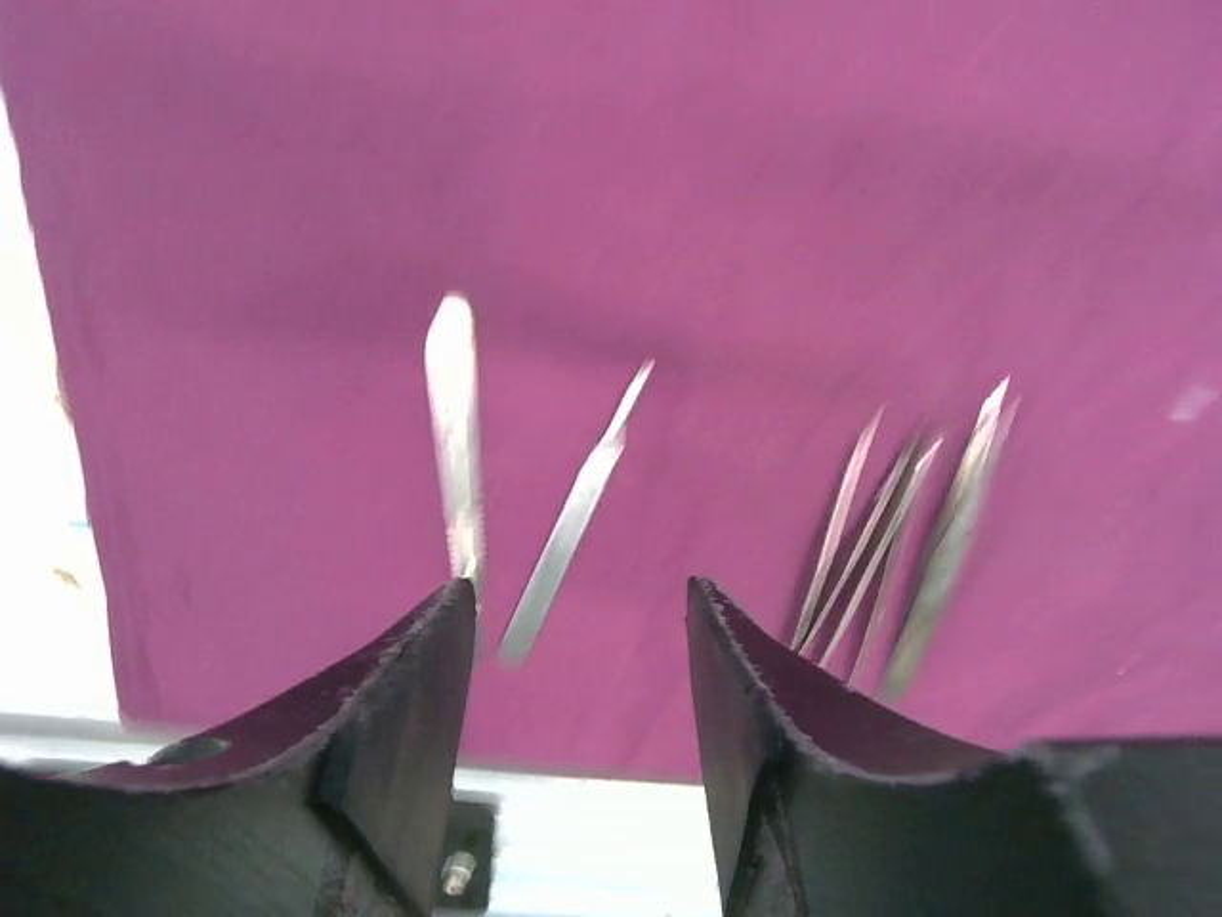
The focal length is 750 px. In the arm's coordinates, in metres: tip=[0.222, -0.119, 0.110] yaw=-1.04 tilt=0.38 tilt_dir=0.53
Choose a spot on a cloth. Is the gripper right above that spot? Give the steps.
Cloth: at (837, 209)
Where the gripper would land: (593, 404)
Gap right in the image: about 0.069 m
Gap up in the image: about 0.060 m
Image right, in the arm's axes = (cos(yaw), sin(yaw)) = (cos(-1.04), sin(-1.04)) = (0.506, -0.862)
Image up, in the arm's axes = (-sin(yaw), cos(yaw)) = (0.862, 0.506)
Move = gap right * image right + gap up * image up = 0.069 * (0.506, -0.862) + 0.060 * (0.862, 0.506) = (0.087, -0.029) m
Target = tip + move = (0.222, -0.119) + (0.087, -0.029) = (0.309, -0.148) m
Length of the move = sqrt(0.087^2 + (-0.029)^2) = 0.092 m
Lined up (within 0.02 m)? 0.092 >= 0.02, so no
